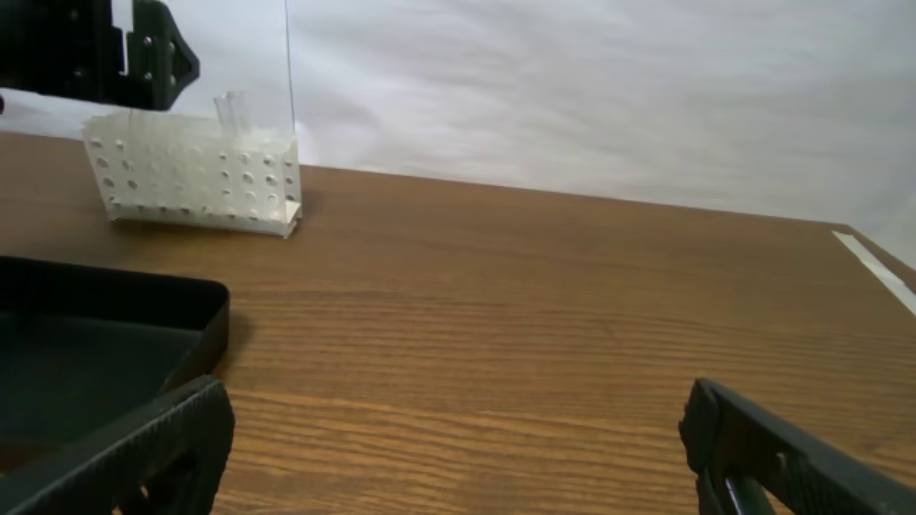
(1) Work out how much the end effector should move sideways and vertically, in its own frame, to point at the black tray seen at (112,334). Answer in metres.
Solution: 0.250 to the left, then 0.129 down
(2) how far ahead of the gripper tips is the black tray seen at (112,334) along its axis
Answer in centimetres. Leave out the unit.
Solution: 19.0
